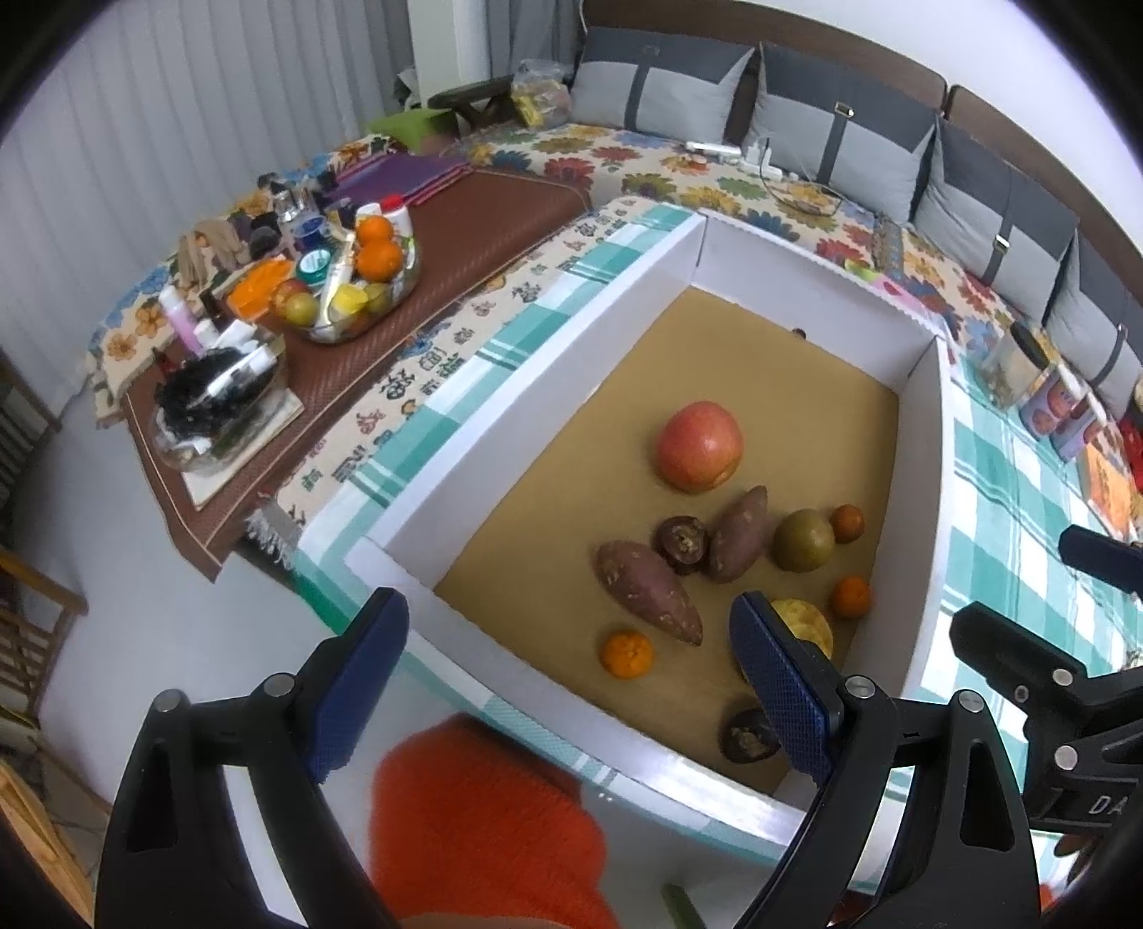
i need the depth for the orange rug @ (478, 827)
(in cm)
Around 18.5 centimetres
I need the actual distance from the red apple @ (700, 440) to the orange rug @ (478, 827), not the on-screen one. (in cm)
Around 28.9 centimetres
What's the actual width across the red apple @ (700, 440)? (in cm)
Around 6.2 centimetres
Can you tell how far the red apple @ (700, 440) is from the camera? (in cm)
Around 30.1 centimetres
